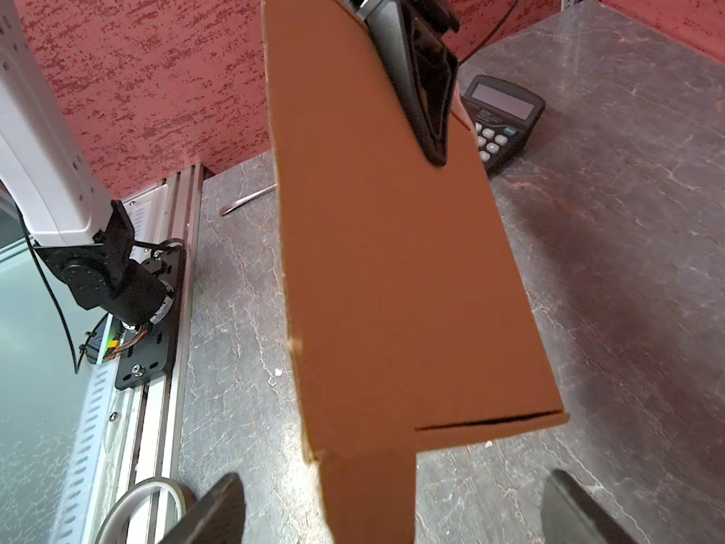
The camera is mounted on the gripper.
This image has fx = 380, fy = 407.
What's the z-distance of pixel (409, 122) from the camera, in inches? 8.0 in.
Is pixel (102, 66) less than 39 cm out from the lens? No.
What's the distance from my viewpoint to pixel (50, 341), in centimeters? 56.5 cm.
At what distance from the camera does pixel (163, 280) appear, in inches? 20.6 in.
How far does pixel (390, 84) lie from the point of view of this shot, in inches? 8.1 in.
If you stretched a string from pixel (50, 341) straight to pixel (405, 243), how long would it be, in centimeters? 62.6 cm.
